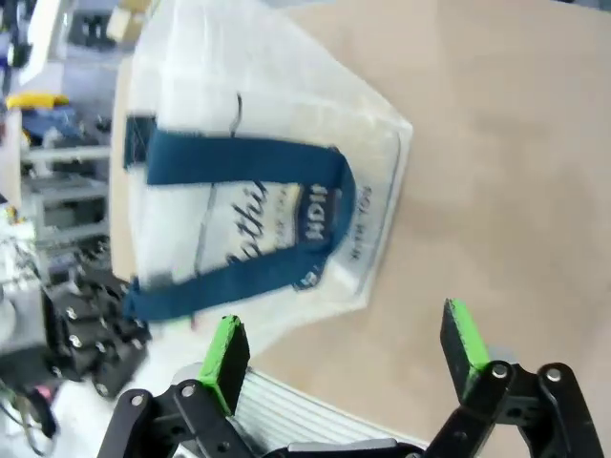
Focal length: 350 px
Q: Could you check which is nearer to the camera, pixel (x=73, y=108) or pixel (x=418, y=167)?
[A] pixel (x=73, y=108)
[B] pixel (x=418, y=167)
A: B
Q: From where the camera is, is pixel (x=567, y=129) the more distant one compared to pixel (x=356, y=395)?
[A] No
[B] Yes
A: A
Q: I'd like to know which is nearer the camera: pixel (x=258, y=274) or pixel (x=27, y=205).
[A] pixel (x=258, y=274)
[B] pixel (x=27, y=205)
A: A
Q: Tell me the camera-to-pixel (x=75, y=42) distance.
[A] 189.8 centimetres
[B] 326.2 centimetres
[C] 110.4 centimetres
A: A
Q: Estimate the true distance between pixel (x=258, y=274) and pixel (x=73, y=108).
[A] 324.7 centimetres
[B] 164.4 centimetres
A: A
